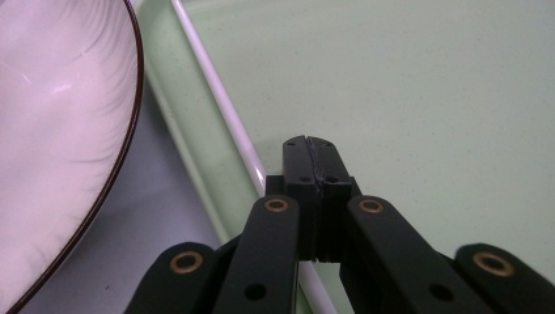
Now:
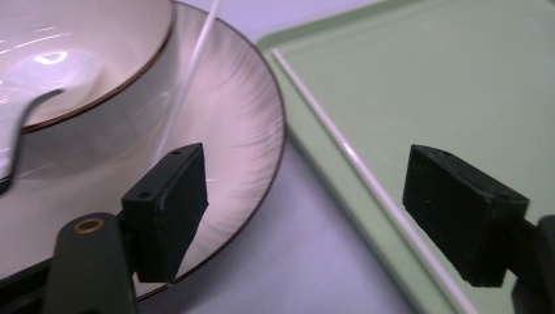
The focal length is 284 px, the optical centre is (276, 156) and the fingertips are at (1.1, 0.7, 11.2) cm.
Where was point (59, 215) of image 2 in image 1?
out of view
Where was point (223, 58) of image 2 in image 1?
[85, 12]
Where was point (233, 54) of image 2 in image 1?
[97, 6]
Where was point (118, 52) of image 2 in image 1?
out of view
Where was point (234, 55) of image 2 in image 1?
[100, 7]
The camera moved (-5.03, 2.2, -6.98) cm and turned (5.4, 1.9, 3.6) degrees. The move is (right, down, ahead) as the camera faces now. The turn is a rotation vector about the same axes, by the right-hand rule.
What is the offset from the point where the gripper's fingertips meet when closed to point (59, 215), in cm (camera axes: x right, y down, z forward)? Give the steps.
In image 1: out of view, so can't triangulate
Estimated depth: about 13.6 cm
Right of the camera = (x - centre x) * depth / focal length = (59 - 276) * 13.6 / 284 = -10.4 cm
Down from the camera = (y - centre y) * depth / focal length = (215 - 156) * 13.6 / 284 = 2.8 cm
Offset = (right, down, depth) - fingertips = (-10.4, 2.8, 13.6) - (1.1, 0.7, 11.2) = (-11.5, 2.1, 2.4) cm
Between the fingers? no
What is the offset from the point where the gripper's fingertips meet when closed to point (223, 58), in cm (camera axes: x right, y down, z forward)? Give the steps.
In image 1: (85, 12)
Lens distortion: small
With the camera's turn undone = (85, 12) rotated by (-5.4, -1.9, -3.6) degrees = (71, 53)
Disparity in x = 71 - 223 = -152 px
Pixels from centre = 71 - 276 = -205 px
Depth = (focal length * move right - pixels from centre * move ahead) / disparity = (284 * (-5.03) - (-205) * (-6.98)) / (-152) = (-1428.52 - 1430.9) / (-152) = -2859.42 / (-152) = 18.8 cm
Right of the camera = (x - centre x) * depth / focal length = (223 - 276) * 18.8 / 284 = -3.5 cm
Down from the camera = (y - centre y) * depth / focal length = (58 - 156) * 18.8 / 284 = -6.5 cm
Offset = (right, down, depth) - fingertips = (-3.5, -6.5, 18.8) - (1.1, 0.7, 11.2) = (-4.6, -7.2, 7.6) cm
Between the fingers? no
